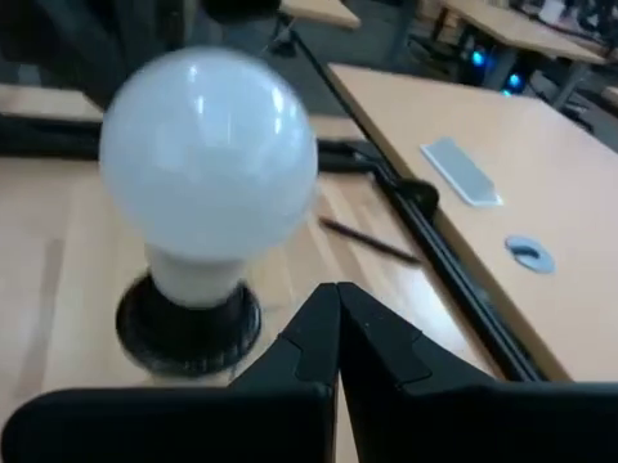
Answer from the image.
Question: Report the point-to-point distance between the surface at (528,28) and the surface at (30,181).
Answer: 2828 millimetres.

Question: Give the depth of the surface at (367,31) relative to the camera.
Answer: 3978 millimetres.

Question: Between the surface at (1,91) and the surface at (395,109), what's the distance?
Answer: 691 millimetres.

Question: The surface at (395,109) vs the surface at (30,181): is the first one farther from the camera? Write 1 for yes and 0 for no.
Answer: 1

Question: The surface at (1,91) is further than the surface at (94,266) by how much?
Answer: 169 millimetres.

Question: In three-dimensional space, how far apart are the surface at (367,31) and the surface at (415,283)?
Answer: 4017 millimetres.

